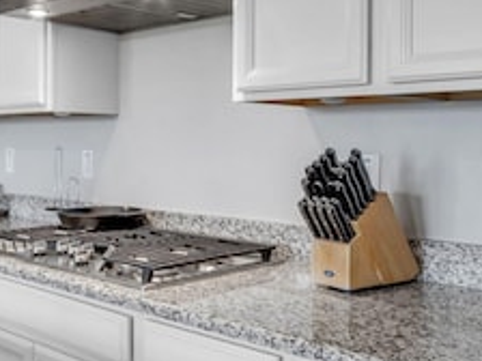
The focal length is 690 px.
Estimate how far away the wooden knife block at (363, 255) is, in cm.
164.8
